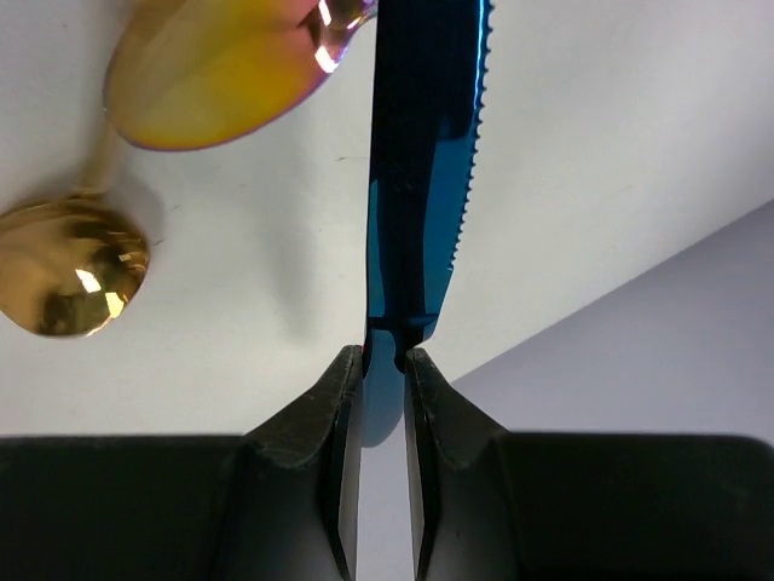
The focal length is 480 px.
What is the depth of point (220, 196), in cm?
15.4
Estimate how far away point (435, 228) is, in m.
0.10
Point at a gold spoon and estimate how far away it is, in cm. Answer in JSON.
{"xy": [74, 257], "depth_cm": 13.6}
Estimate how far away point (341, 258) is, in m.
0.22
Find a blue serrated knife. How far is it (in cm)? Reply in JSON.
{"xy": [431, 41], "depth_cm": 7.2}
